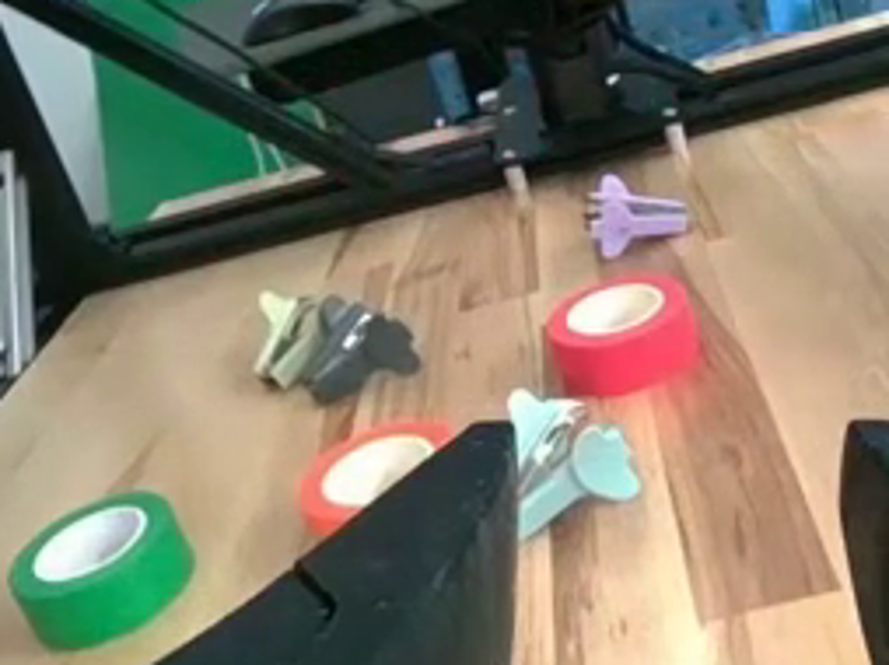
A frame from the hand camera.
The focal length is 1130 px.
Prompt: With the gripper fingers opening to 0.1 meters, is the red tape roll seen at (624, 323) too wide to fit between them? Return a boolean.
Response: False

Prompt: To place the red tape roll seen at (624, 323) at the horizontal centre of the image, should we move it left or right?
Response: Left

